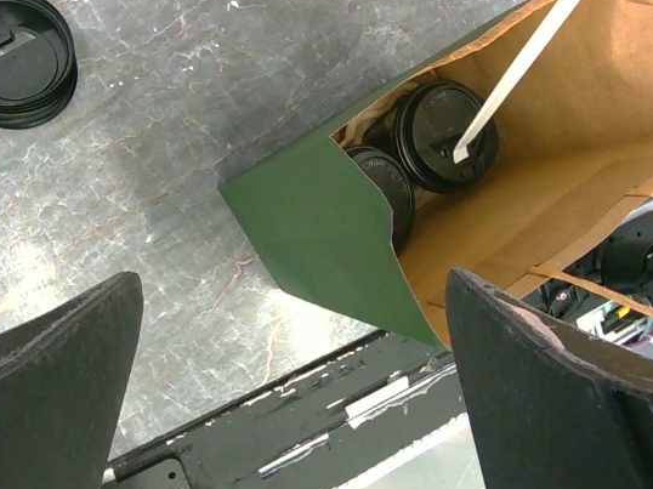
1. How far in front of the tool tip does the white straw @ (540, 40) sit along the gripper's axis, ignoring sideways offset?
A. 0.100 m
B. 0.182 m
B. 0.182 m
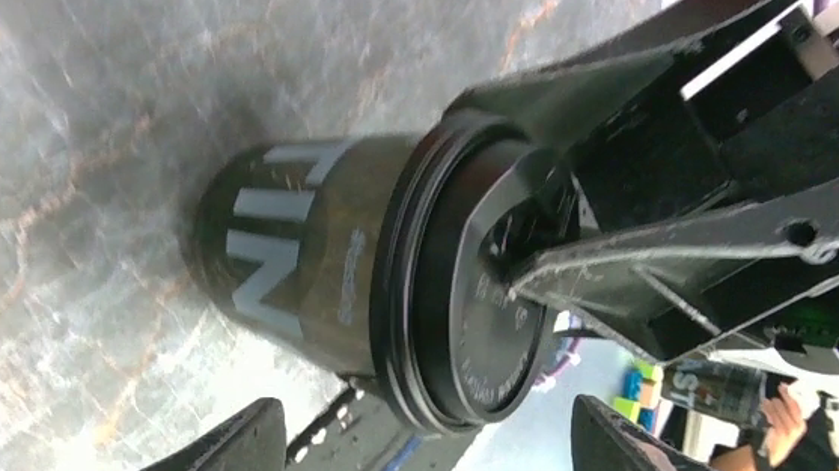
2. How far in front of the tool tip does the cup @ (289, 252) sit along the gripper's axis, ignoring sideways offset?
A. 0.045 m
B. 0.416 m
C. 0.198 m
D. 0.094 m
A. 0.045 m
